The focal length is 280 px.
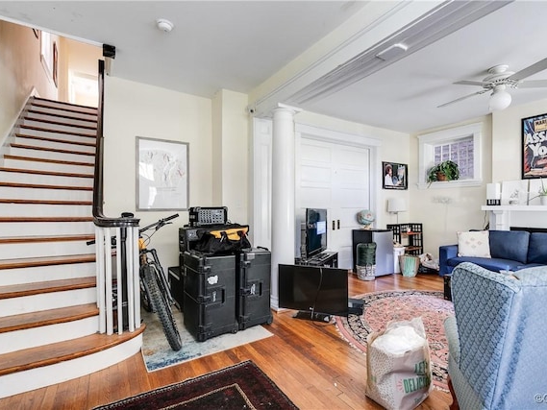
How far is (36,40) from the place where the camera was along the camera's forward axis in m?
4.39

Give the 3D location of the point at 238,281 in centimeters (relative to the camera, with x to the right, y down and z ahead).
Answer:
(-33, 75, 269)

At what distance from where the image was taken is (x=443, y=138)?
16.7ft

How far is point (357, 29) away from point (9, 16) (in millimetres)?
2890

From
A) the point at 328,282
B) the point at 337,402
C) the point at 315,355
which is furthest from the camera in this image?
the point at 328,282

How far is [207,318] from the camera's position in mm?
2487

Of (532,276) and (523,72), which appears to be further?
(523,72)

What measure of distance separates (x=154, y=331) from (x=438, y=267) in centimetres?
431

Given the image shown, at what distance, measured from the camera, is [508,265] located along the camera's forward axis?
134 inches

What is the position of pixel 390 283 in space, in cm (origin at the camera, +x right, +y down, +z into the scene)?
(185, 124, 425)

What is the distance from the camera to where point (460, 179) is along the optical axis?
4.93 meters

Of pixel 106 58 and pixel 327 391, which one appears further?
pixel 106 58

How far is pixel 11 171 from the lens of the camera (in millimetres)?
3134

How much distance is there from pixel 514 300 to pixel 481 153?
15.3 feet

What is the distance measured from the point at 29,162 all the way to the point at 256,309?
3147mm

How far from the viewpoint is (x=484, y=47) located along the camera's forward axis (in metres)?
2.55

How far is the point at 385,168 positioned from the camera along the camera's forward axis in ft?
17.8

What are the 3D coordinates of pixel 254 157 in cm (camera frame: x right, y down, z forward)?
(-25, -64, 377)

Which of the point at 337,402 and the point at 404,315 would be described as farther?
the point at 404,315

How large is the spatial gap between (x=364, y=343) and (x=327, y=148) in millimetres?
3366

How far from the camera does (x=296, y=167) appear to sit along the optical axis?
4.53 m

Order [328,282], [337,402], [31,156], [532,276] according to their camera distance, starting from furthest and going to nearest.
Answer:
[31,156] > [328,282] > [337,402] > [532,276]

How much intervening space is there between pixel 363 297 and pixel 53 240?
11.5ft
